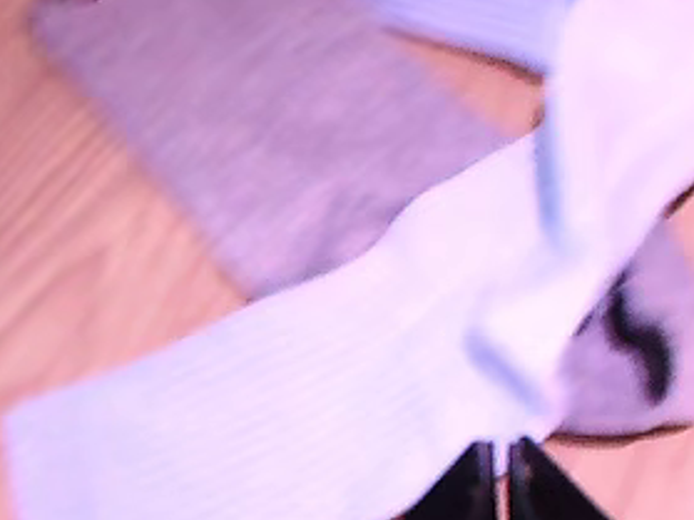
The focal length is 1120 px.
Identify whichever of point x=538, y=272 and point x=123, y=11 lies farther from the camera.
Point x=123, y=11 is further away.
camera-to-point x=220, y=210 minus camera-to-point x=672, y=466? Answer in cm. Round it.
Roughly 6 centimetres farther from the camera.
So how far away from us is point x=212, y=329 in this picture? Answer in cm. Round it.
The camera is 28 centimetres from point x=212, y=329.
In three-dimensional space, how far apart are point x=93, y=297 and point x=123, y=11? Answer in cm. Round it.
My estimate is 9 centimetres.
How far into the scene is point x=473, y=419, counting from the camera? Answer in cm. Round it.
It's 25 centimetres away.
